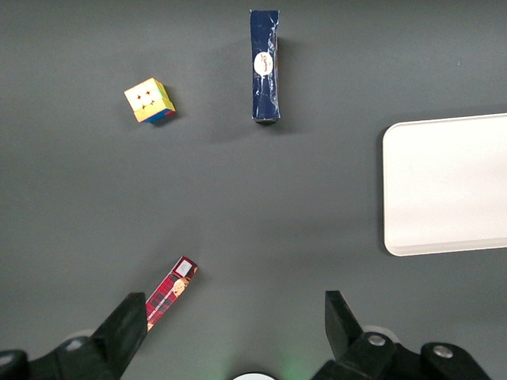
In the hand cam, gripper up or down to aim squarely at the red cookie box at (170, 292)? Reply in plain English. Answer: Shift down.
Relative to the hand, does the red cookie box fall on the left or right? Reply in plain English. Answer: Easy: left.
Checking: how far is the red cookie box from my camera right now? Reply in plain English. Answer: I'd say 56 centimetres.
